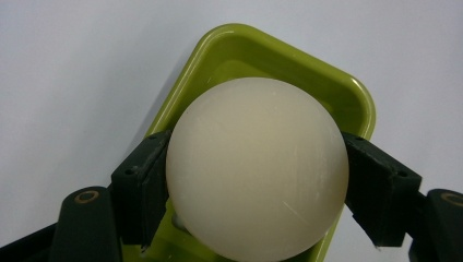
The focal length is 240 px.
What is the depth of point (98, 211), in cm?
5.9
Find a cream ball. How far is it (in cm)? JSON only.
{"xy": [258, 166], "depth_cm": 7.2}
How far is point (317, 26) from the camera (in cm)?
16.3
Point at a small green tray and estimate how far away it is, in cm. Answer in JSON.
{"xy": [237, 51], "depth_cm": 12.9}
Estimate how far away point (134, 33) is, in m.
0.150
